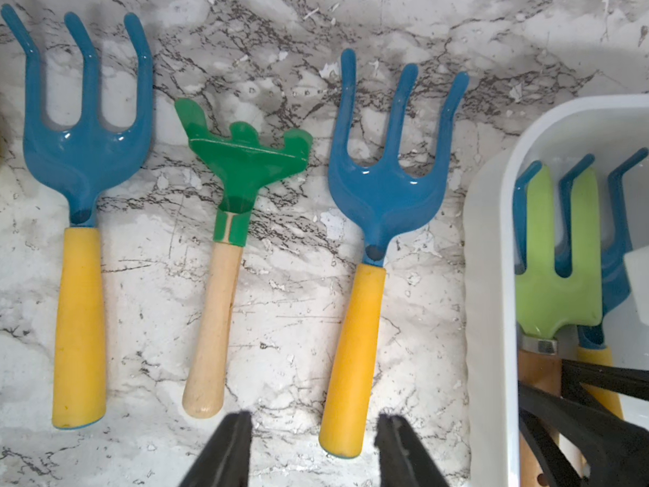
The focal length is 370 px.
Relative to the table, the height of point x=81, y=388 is 0.021 m.
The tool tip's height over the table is 0.131 m.
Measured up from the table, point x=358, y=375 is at 0.021 m.
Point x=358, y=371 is 0.021 m above the table.
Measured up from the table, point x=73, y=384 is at 0.022 m.
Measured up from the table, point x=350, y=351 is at 0.019 m.
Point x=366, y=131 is 0.000 m above the table.
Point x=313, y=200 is 0.000 m above the table.
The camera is 0.227 m above the table.
